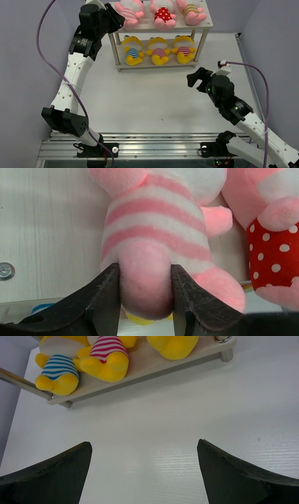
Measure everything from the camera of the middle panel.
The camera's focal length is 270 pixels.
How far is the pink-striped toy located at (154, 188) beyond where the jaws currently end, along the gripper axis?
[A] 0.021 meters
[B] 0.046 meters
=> [B]
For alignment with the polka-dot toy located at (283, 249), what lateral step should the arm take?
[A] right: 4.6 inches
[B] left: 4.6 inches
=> [A]
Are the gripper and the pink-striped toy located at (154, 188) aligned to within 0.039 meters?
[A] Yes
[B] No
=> [A]
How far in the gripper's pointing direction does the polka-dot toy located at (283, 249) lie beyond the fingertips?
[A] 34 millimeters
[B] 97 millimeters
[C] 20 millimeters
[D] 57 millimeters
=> [D]
